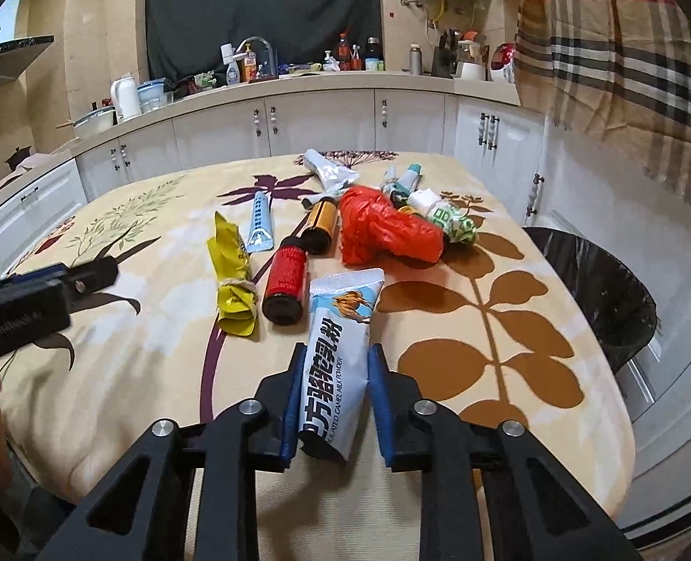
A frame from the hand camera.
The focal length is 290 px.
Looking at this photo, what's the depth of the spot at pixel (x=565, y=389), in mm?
I'd estimate 114mm.
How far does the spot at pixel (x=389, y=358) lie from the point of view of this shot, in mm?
I'd estimate 142mm.
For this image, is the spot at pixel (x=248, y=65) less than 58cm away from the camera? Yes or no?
no
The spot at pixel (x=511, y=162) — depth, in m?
Roughly 0.711m.
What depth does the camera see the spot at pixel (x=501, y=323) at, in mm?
Somewhere near 155mm.
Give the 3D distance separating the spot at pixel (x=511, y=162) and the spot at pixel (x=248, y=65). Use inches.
Estimated: 58.5in.
